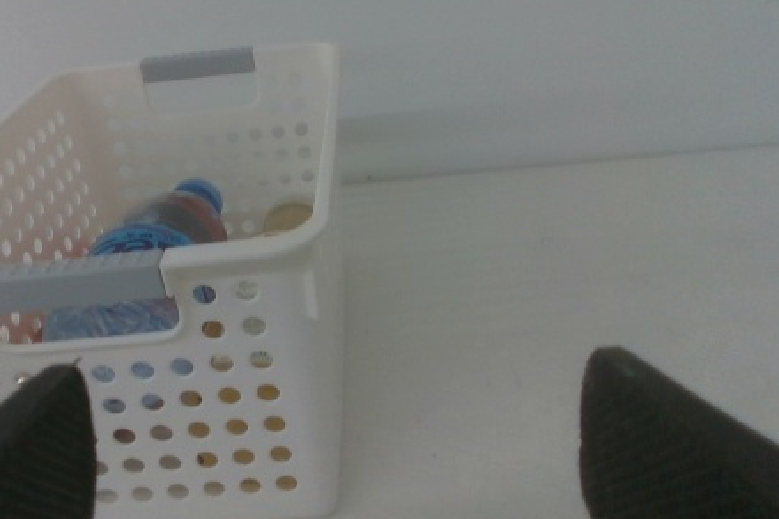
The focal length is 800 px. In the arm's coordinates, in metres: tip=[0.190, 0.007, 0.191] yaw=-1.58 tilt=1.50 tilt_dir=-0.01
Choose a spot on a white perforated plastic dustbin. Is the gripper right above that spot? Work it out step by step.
White perforated plastic dustbin: pixel (250, 356)
Going straight down, the gripper lands: below the image
Gap right in the image ≈ -0.035 m
Gap up in the image ≈ 0.140 m
Image right, in the arm's axes = (cos(yaw), sin(yaw)) = (cos(-1.58), sin(-1.58)) = (-0.009, -1.000)
Image up, in the arm's axes = (-sin(yaw), cos(yaw)) = (1.000, -0.009)
Move = gap right × image right + gap up × image up = -0.035 × (-0.009, -1.000) + 0.140 × (1.000, -0.009) = (0.140, 0.034) m
New position = tip + move = (0.190, 0.007) + (0.140, 0.034) = (0.330, 0.041) m
Distance to move = √(0.140² + 0.034²) = 0.144 m
Lined up (within 0.02 m)? 0.144 ≥ 0.02, so no
